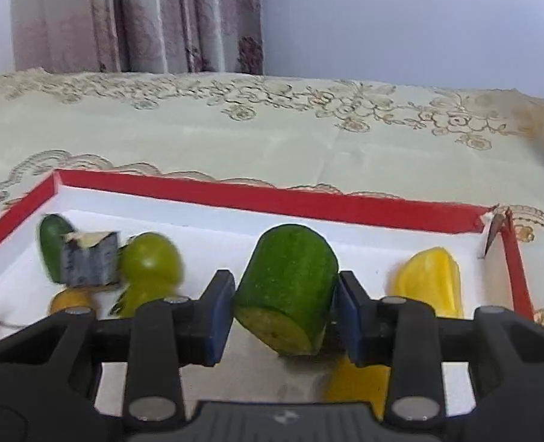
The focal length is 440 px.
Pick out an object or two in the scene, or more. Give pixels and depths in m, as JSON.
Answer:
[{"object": "red tray", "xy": [238, 196], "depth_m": 0.291}, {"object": "cut green chunk", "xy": [289, 286], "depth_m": 0.130}]

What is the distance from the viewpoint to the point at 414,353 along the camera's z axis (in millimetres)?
75

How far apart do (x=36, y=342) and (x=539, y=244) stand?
30.4 centimetres

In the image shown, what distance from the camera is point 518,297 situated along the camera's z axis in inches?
7.83

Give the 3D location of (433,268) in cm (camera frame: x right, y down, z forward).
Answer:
(8.3, 2.6, 22.1)

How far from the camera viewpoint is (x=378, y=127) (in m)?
0.430

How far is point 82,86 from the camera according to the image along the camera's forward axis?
0.571m

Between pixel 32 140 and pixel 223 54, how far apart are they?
2.448ft

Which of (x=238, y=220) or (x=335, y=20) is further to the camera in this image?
(x=335, y=20)

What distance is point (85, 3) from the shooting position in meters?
0.790

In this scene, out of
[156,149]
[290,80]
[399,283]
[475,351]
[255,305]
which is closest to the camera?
[475,351]

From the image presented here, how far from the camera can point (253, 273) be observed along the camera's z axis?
0.448 feet

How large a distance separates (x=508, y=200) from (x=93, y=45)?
0.833m

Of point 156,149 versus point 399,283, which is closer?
point 399,283

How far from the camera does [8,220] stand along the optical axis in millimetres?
276

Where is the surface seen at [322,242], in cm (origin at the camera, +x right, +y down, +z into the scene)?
(1.6, 0.7, 14.4)

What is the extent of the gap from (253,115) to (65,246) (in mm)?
279

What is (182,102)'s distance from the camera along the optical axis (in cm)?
49.2
